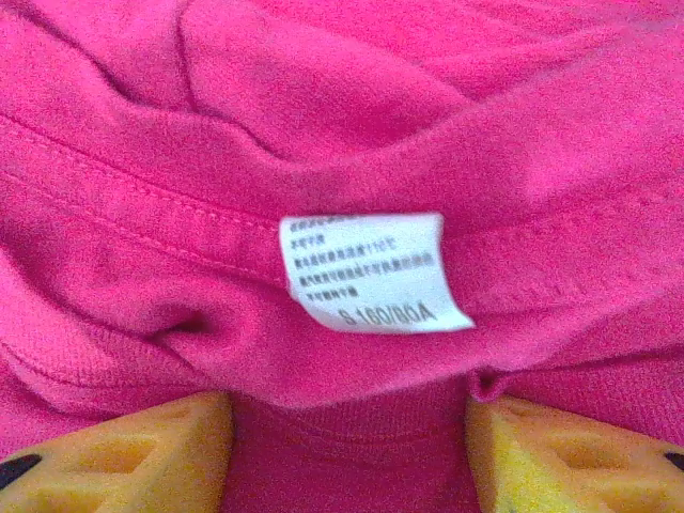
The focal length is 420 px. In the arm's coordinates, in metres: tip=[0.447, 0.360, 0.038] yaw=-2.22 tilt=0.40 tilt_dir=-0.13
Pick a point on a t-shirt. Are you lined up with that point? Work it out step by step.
T-shirt: at (176, 310)
Where the gripper would land: (348, 410)
Offset right in the picture: about -0.028 m
Offset up in the picture: about 0.027 m
Picture right, in the arm's axes = (cos(yaw), sin(yaw)) = (cos(-2.22), sin(-2.22)) = (-0.605, -0.797)
Picture up, in the arm's axes = (-sin(yaw), cos(yaw)) = (0.797, -0.605)
Move = offset right * picture right + offset up * picture up = -0.028 * (-0.605, -0.797) + 0.027 * (0.797, -0.605) = (0.038, 0.006) m
New position = tip + move = (0.447, 0.360) + (0.038, 0.006) = (0.485, 0.366) m
Distance to move = sqrt(0.038^2 + 0.006^2) = 0.038 m
Lined up (within 0.02 m)? 0.038 >= 0.02, so no
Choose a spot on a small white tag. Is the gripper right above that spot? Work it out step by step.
Small white tag: at (367, 273)
Where the gripper would land: (348, 410)
Offset right in the picture: about 0.008 m
Offset up in the picture: about 0.035 m
Picture right, in the arm's axes = (cos(yaw), sin(yaw)) = (cos(-2.22), sin(-2.22)) = (-0.605, -0.797)
Picture up, in the arm's axes = (-sin(yaw), cos(yaw)) = (0.797, -0.605)
Move = offset right * picture right + offset up * picture up = 0.008 * (-0.605, -0.797) + 0.035 * (0.797, -0.605) = (0.023, -0.028) m
New position = tip + move = (0.447, 0.360) + (0.023, -0.028) = (0.470, 0.332) m
Distance to move = sqrt(0.023^2 + (-0.028)^2) = 0.036 m
Lined up (within 0.02 m)? 0.036 >= 0.02, so no
